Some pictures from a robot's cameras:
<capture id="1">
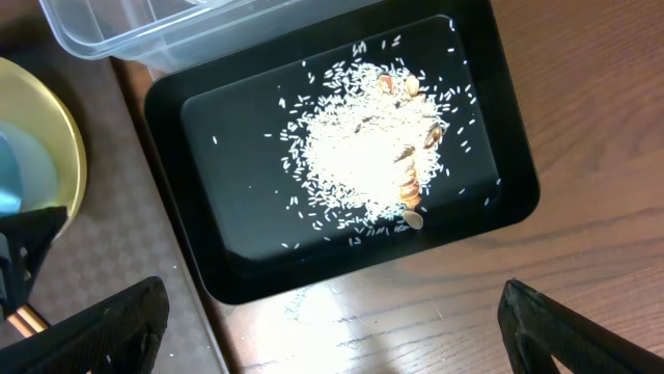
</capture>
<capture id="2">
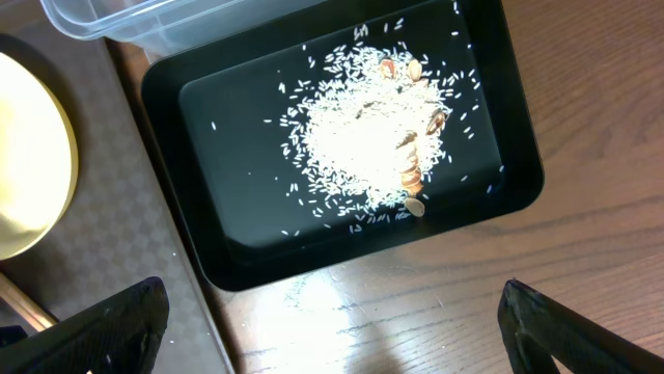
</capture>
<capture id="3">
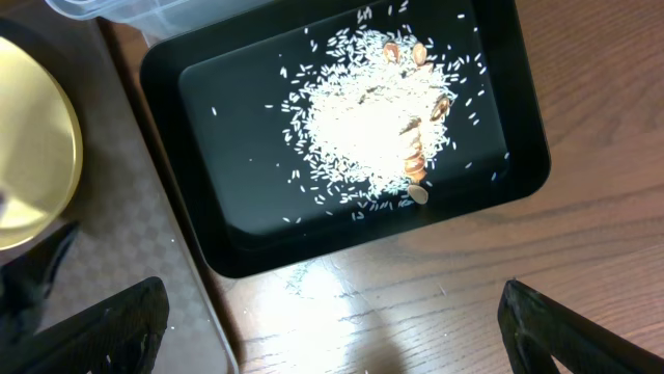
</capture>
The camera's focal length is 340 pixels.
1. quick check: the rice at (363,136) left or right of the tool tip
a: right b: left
a
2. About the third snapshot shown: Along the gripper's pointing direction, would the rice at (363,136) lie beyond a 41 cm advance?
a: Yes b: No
b
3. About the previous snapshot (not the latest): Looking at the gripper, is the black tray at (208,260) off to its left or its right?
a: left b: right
a
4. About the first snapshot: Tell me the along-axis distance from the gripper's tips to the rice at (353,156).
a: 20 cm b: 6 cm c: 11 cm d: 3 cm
a
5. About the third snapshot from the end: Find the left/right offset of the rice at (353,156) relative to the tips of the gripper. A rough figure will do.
Right 2 cm
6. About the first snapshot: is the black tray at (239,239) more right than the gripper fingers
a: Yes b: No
b
